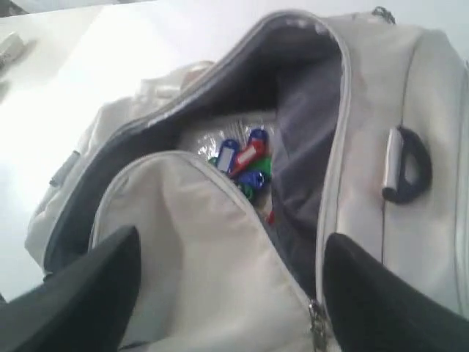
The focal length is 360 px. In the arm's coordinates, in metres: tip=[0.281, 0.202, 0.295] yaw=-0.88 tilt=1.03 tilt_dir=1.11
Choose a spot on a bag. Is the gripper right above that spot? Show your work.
Bag: pixel (360, 259)
Spot straight below the gripper: (409, 338)
Error right in the picture ≈ 0.042 m (measured parallel to the ground, though from here the point appears left of the landing spot)
Error up in the picture ≈ -0.007 m (measured parallel to the ground, though from here the point appears above the landing spot)
Picture right, in the arm's axes = (cos(yaw), sin(yaw)) = (cos(-0.88), sin(-0.88)) = (0.637, -0.771)
Picture up, in the arm's axes = (-sin(yaw), cos(yaw)) = (0.771, 0.637)
Move = error right × picture right + error up × picture up = 0.042 × (0.637, -0.771) + (-0.007) × (0.771, 0.637) = (0.021, -0.037) m
New position = tip + move = (0.281, 0.202) + (0.021, -0.037) = (0.302, 0.165) m
Distance to move = √(0.021² + (-0.037)²) = 0.043 m
Lined up (within 0.02 m)? 0.043 ≥ 0.02, so no
